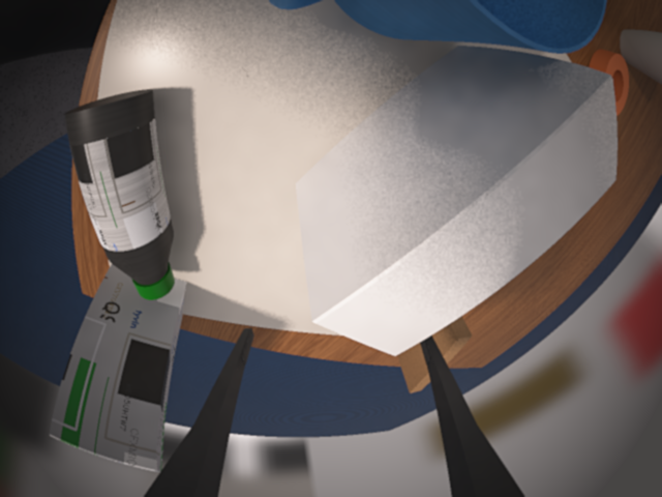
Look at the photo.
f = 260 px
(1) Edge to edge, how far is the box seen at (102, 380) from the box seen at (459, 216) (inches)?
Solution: 4.8 inches
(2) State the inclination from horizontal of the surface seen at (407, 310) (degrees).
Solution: 0°
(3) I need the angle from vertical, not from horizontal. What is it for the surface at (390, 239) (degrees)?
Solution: 0°
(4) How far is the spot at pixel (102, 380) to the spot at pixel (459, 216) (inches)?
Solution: 7.7 inches
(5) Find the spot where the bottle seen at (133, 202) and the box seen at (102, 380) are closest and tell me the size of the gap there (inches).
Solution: 0.4 inches
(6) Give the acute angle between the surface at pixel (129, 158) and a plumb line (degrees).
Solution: 40°
